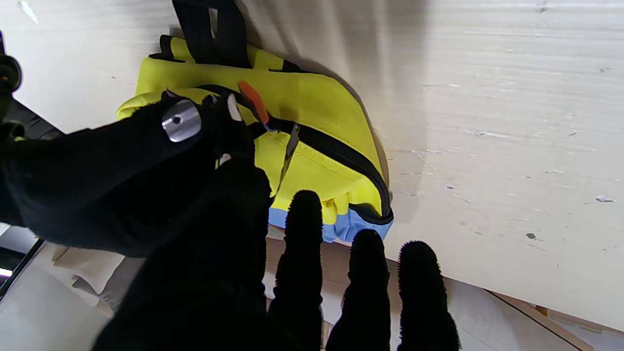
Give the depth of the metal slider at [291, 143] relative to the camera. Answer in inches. Roughly 7.6 in
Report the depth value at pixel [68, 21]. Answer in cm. Roughly 29.3 cm
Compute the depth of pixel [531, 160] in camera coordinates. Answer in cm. Roughly 20.6 cm
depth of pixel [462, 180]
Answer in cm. Roughly 26.0 cm
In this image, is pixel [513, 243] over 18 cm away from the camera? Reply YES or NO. YES
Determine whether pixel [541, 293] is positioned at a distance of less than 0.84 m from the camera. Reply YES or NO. YES
